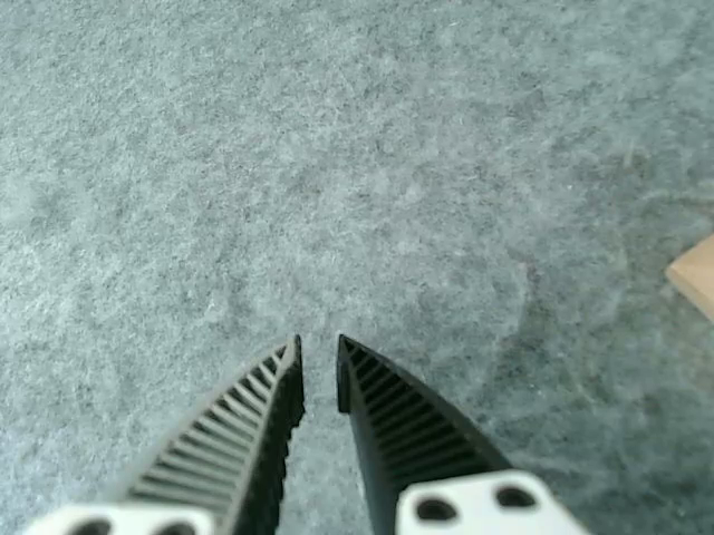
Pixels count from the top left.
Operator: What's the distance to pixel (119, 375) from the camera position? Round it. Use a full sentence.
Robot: Pixel (119, 375) appears at a camera distance of 18 centimetres.
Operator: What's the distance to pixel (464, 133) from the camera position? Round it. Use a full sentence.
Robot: Pixel (464, 133) appears at a camera distance of 17 centimetres.
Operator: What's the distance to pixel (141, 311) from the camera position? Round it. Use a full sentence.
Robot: Pixel (141, 311) appears at a camera distance of 19 centimetres.
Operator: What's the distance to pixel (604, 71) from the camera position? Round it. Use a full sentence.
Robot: Pixel (604, 71) appears at a camera distance of 17 centimetres.
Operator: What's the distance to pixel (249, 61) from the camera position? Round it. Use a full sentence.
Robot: Pixel (249, 61) appears at a camera distance of 21 centimetres.
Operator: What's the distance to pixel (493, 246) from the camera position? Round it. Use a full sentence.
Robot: Pixel (493, 246) appears at a camera distance of 15 centimetres.
